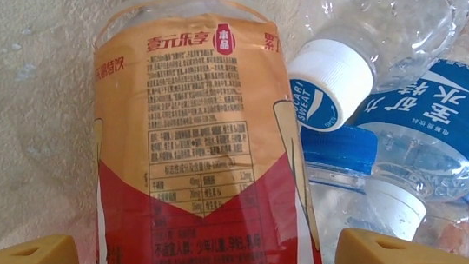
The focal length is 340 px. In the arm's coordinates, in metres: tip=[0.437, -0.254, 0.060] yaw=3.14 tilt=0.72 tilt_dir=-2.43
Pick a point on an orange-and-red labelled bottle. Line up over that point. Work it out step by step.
Orange-and-red labelled bottle: pixel (204, 159)
Spot straight below the gripper: (203, 245)
Offset right in the image ~ -0.010 m
Offset up in the image ~ 0.026 m
Image right, in the arm's axes = (cos(yaw), sin(yaw)) = (cos(3.14), sin(3.14)) = (-1.000, 0.002)
Image up, in the arm's axes = (-sin(yaw), cos(yaw)) = (-0.002, -1.000)
Move = offset right * image right + offset up * image up = -0.010 * (-1.000, 0.002) + 0.026 * (-0.002, -1.000) = (0.010, -0.026) m
Target = tip + move = (0.437, -0.254) + (0.010, -0.026) = (0.447, -0.280) m
Distance to move = sqrt(0.010**2 + (-0.026)**2) = 0.028 m
Already lined up (within 0.02 m)? 0.028 >= 0.02, so no
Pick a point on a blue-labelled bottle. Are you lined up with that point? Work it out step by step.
Blue-labelled bottle: pixel (434, 120)
Spot straight below the gripper: (203, 245)
Offset right in the image ~ 0.120 m
Offset up in the image ~ 0.034 m
Image right, in the arm's axes = (cos(yaw), sin(yaw)) = (cos(3.14), sin(3.14)) = (-1.000, 0.002)
Image up, in the arm's axes = (-sin(yaw), cos(yaw)) = (-0.002, -1.000)
Move = offset right * image right + offset up * image up = 0.120 * (-1.000, 0.002) + 0.034 * (-0.002, -1.000) = (-0.120, -0.034) m
Target = tip + move = (0.437, -0.254) + (-0.120, -0.034) = (0.317, -0.288) m
Distance to move = sqrt((-0.120)**2 + (-0.034)**2) = 0.125 m
Lined up (within 0.02 m)? 0.125 >= 0.02, so no
